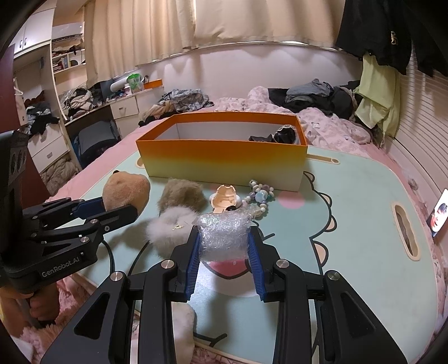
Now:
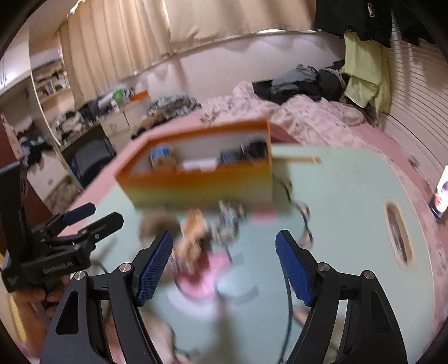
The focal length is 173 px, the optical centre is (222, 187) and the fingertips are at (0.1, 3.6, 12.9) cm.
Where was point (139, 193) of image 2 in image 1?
[160, 163]
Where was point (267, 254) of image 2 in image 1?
[298, 234]
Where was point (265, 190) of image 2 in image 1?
[296, 174]
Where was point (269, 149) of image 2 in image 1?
[302, 136]
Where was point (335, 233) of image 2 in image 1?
[355, 222]
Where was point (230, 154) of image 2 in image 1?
[260, 138]
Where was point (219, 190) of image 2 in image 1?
[249, 169]
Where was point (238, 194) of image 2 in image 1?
[269, 175]
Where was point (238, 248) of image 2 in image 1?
[269, 226]
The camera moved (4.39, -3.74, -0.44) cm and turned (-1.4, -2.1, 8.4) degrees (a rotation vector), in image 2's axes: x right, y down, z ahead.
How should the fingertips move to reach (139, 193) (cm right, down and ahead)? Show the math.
In image 1: (160, 163)
Lens distortion: too large to triangulate
Depth by eye ≈ 25.2 cm
Right of the camera ≈ -13.2 cm
Down from the camera ≈ 0.9 cm
Offset = (right, down, depth) − fingertips = (-13.2, 0.9, 25.2) − (0.1, 3.6, 12.9) = (-13.3, -2.7, 12.3) cm
Between the fingers? no
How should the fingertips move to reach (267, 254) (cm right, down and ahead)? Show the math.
In image 1: (298, 234)
Lens distortion: too large to triangulate
Depth by eye ≈ 16.7 cm
Right of the camera ≈ 4.7 cm
Down from the camera ≈ 7.0 cm
Offset = (right, down, depth) − fingertips = (4.7, 7.0, 16.7) − (0.1, 3.6, 12.9) = (4.6, 3.4, 3.8) cm
Between the fingers? no
